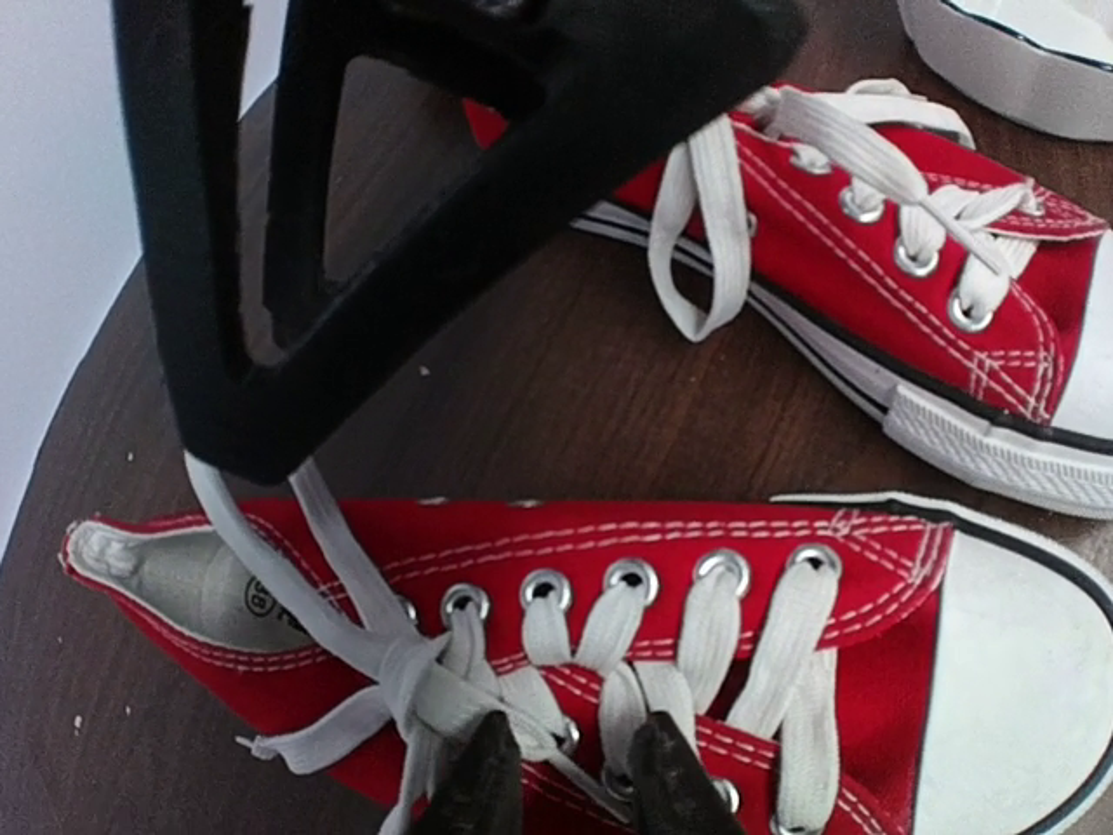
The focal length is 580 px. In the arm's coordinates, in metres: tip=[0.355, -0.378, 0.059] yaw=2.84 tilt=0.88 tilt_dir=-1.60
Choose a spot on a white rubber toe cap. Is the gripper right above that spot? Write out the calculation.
White rubber toe cap: pixel (1018, 738)
Going straight down, the gripper lands at: (581, 737)
Gap right in the image ≈ 0.078 m
Gap up in the image ≈ -0.007 m
Image right, in the arm's axes = (cos(yaw), sin(yaw)) = (cos(2.84), sin(2.84)) = (-0.955, 0.297)
Image up, in the arm's axes = (-sin(yaw), cos(yaw)) = (-0.297, -0.955)
Move = gap right × image right + gap up × image up = 0.078 × (-0.955, 0.297) + (-0.007) × (-0.297, -0.955) = (-0.072, 0.030) m
Target = tip + move = (0.355, -0.378) + (-0.072, 0.030) = (0.283, -0.348) m
Distance to move = √((-0.072)² + 0.030²) = 0.078 m
Lined up (within 0.02 m)? 0.078 ≥ 0.02, so no
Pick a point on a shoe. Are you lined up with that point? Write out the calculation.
Shoe: pixel (936, 282)
Going straight down, the gripper lands at: (581, 737)
Gap right in the image ≈ 0.078 m
Gap up in the image ≈ 0.080 m
Image right, in the arm's axes = (cos(yaw), sin(yaw)) = (cos(2.84), sin(2.84)) = (-0.955, 0.297)
Image up, in the arm's axes = (-sin(yaw), cos(yaw)) = (-0.297, -0.955)
Move = gap right × image right + gap up × image up = 0.078 × (-0.955, 0.297) + 0.080 × (-0.297, -0.955) = (-0.098, -0.053) m
Target = tip + move = (0.355, -0.378) + (-0.098, -0.053) = (0.257, -0.431) m
Distance to move = √((-0.098)² + (-0.053)²) = 0.111 m
Lined up (within 0.02 m)? 0.111 ≥ 0.02, so no
